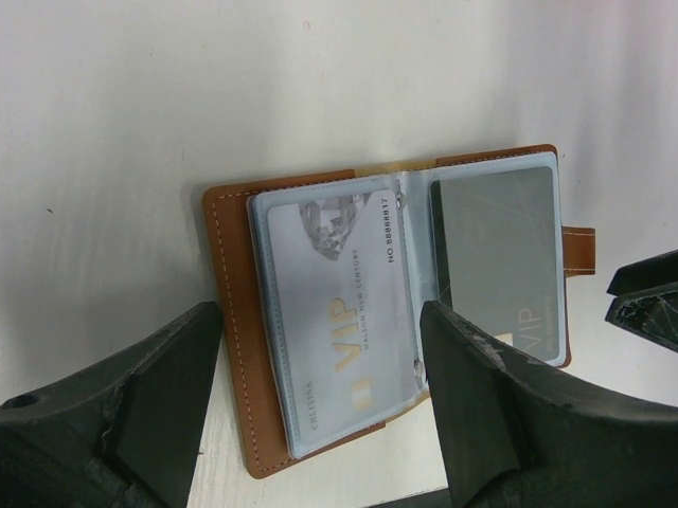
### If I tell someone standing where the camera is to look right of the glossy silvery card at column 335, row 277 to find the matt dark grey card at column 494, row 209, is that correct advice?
Yes.

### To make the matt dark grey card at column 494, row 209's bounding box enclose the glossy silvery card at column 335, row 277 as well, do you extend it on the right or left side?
Left.

